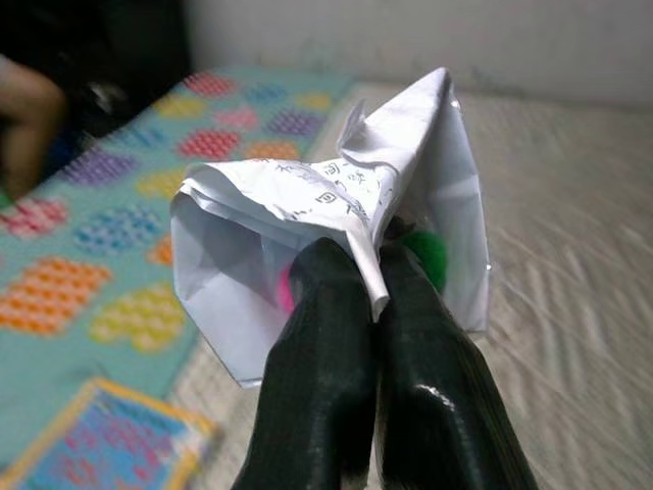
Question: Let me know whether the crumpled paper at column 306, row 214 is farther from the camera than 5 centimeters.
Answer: Yep

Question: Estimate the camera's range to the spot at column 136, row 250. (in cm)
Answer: Roughly 68.5 centimeters

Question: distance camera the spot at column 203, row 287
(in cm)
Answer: Roughly 11.7 centimeters

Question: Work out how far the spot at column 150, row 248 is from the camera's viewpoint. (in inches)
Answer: Roughly 27.2 inches

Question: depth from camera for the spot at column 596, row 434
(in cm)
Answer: Roughly 45.2 centimeters

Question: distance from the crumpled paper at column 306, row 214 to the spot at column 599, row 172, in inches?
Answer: Roughly 40.2 inches

